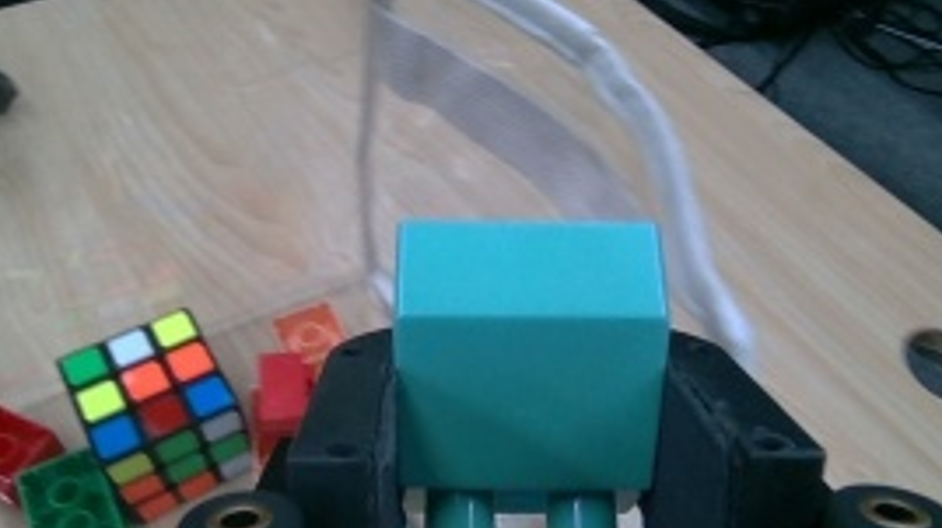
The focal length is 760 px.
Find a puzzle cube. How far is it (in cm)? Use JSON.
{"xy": [152, 403], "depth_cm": 29.1}
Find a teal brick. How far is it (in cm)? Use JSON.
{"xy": [530, 344], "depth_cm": 9.2}
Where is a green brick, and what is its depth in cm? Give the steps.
Position in the image: (75, 508)
Opposite edges: (29, 525), (116, 496)
Size in the image = √((116 − 29)² + (525 − 496)²) = 92 px
Actual size ≈ 3.4 cm
Distance from the camera = focal length × actual size / size in the image = 760 × 3.4 / 92 = 28.1 cm
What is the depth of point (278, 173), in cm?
44.7
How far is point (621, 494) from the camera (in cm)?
9.9
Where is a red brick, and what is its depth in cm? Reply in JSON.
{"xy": [1, 445], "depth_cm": 31.7}
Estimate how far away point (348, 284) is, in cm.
40.4
